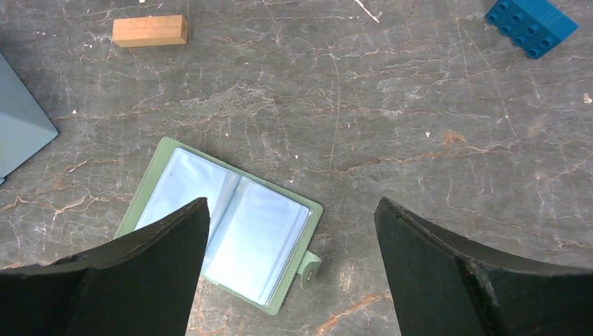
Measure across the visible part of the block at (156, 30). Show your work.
True size ≈ 7.9 cm
Edge pixels: (112, 33), (188, 29)
Size in the image = √((188 − 112)² + (33 − 29)²) = 76 px
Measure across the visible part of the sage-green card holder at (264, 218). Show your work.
True size ≈ 17.7 cm
Edge pixels: (139, 185), (317, 270)
Size in the image = √((317 − 139)² + (270 − 185)²) = 197 px
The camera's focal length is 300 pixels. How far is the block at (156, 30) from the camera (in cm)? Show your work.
Distance = focal length × true size ÷ size in the image = 300 × 7.9 ÷ 76 = 31.2 cm
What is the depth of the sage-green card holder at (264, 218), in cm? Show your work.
Distance = focal length × true size ÷ size in the image = 300 × 17.7 ÷ 197 = 27.0 cm
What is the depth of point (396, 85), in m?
0.288
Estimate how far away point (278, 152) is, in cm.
28.9
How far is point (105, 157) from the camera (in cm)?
30.5
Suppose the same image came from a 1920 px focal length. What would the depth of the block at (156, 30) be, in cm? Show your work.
Distance = focal length × true size ÷ size in the image = 1920 × 7.9 ÷ 76 = 199.6 cm
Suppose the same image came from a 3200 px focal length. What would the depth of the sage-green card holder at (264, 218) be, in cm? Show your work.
Distance = focal length × true size ÷ size in the image = 3200 × 17.7 ÷ 197 = 287.5 cm
